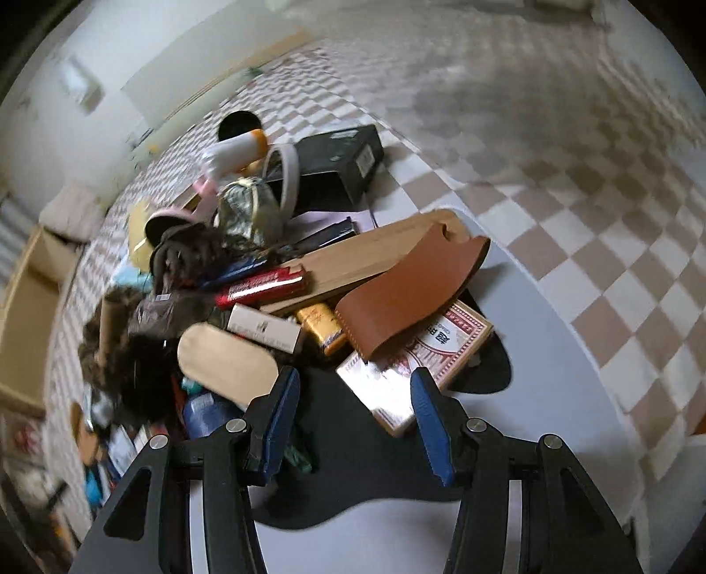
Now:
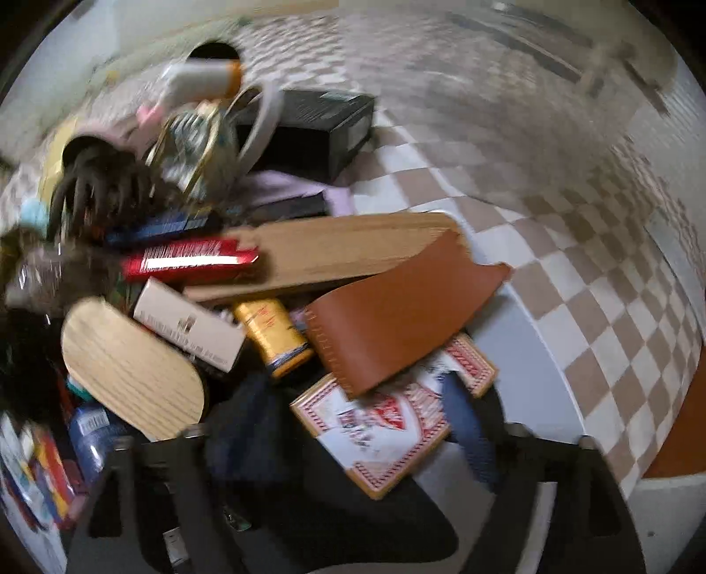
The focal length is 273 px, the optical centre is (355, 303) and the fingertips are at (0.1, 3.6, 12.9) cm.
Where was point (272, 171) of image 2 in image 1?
[309, 211]
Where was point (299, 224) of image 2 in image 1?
[330, 248]
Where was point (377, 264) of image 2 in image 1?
[387, 263]
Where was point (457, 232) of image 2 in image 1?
[444, 223]
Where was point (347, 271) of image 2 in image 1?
[366, 273]
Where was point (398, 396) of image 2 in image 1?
[408, 355]
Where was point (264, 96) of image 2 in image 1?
[282, 159]
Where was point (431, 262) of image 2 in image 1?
[424, 253]
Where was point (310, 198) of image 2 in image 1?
[341, 224]
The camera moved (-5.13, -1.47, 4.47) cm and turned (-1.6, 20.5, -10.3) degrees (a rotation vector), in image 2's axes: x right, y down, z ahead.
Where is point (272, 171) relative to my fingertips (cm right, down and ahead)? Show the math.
Same point in image 1: (309, 211)
Lens distortion: too large to triangulate
Depth by eye: about 18.6 cm
Right of the camera: about -6.4 cm
Down from the camera: about -10.2 cm
Offset = (right, down, depth) - fingertips = (-6.4, -10.2, 18.6) - (0.1, 3.6, 12.9) = (-6.5, -13.8, 5.7) cm
Between the fingers? no
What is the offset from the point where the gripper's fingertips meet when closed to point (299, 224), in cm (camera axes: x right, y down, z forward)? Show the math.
Same point in image 1: (330, 248)
Lens distortion: small
With the camera's turn undone = (330, 248) rotated by (1.6, -20.5, 10.3) degrees = (236, 221)
Parallax in x = 236 - 299 = -63 px
Pixels from centre = 236 - 355 = -119 px
Depth = (focal length * move right - pixels from centre * move ahead) / parallax = (273 * (-5.13) - (-119) * 4.47) / (-63) = (-1400.49 - (-531.93)) / (-63) = -868.56 / (-63) = 13.8 cm
Right of the camera: about -3.0 cm
Down from the camera: about -4.2 cm
Offset = (right, down, depth) - fingertips = (-3.0, -4.2, 13.8) - (0.1, 3.6, 12.9) = (-3.1, -7.8, 0.9) cm
Between the fingers? no
